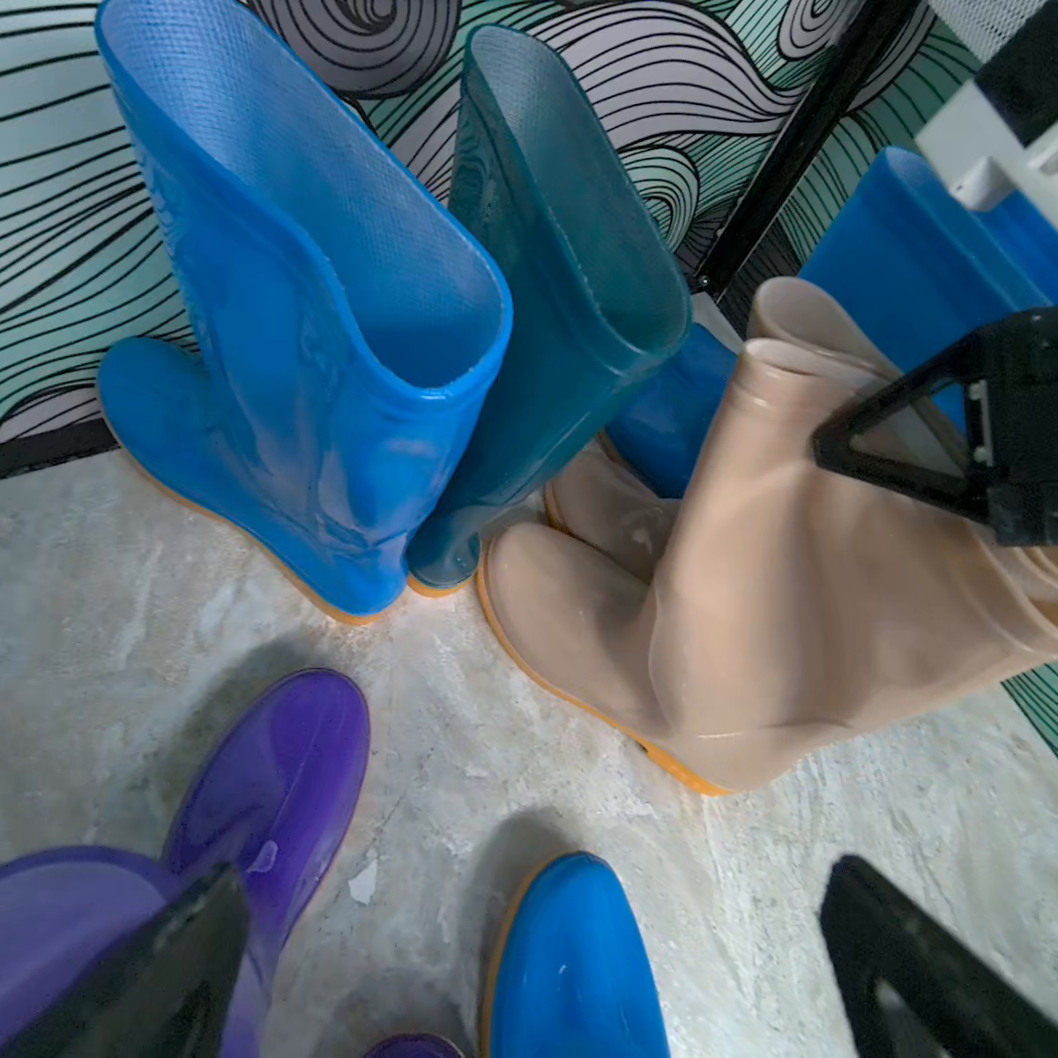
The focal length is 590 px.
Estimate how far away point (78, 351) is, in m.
0.375
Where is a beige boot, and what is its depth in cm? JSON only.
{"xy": [826, 607], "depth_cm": 27.8}
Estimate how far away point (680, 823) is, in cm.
40.6
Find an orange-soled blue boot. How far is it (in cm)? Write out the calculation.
Pixel: (574, 997)
Endpoints: (494, 955), (646, 955)
Size in pixels = 646 - 494 = 152 px
Physical size ≈ 8.2 cm
Depth = focal length × physical size / size in pixels = 590 × 8.2 / 152 = 31.8 cm
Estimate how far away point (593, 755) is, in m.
0.408
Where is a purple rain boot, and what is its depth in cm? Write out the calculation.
Pixel: (274, 791)
Endpoints: (172, 821), (320, 880)
Size in pixels = √((320 - 172)² + (880 - 821)²) = 159 px
Physical size ≈ 8.0 cm
Depth = focal length × physical size / size in pixels = 590 × 8.0 / 159 = 29.7 cm
